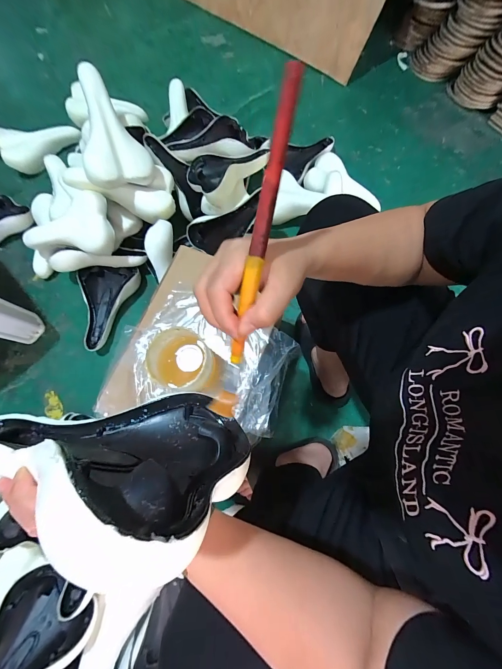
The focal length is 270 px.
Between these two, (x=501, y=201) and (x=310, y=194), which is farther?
(x=310, y=194)

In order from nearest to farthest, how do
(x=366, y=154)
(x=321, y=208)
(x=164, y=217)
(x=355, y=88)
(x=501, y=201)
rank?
(x=501, y=201) < (x=321, y=208) < (x=164, y=217) < (x=366, y=154) < (x=355, y=88)

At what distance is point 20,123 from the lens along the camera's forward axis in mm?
995

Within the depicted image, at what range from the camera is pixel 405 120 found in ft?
3.286

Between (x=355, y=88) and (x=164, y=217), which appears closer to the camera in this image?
(x=164, y=217)

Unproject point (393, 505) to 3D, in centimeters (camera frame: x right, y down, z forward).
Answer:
(15.5, 18.4, 29.9)

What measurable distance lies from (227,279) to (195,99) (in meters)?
1.084

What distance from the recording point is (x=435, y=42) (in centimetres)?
99.0

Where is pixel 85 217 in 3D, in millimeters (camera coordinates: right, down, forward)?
(-418, -301, 704)

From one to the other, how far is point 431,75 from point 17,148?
154.5 centimetres

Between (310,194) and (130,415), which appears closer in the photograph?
(130,415)

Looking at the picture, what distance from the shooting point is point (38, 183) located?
0.907 m

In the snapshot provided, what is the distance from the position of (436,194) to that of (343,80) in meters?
0.684

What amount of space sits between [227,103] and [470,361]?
4.182 ft

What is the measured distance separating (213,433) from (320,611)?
155 millimetres

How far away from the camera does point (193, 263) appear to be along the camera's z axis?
0.559 m

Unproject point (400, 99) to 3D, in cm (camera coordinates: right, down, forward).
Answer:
(60.0, -94.2, 104.2)

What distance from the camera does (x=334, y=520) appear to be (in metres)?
0.344

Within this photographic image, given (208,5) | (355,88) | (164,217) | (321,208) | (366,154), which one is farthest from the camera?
(208,5)

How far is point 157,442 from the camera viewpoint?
260mm

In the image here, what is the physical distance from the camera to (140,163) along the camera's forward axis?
0.678 meters

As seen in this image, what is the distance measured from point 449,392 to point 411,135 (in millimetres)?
1174

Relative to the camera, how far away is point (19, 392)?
74.4cm
